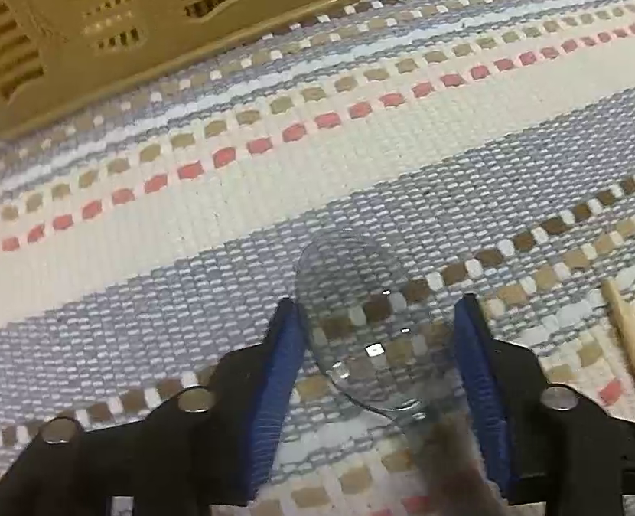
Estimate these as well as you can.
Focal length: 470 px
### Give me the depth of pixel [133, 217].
about 155 millimetres

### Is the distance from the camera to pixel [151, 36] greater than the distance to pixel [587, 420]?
yes

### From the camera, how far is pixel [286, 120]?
about 166 millimetres

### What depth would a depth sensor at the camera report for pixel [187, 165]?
about 161 millimetres

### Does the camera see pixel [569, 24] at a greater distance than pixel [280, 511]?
yes

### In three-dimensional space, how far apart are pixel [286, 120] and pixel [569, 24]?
about 144 millimetres

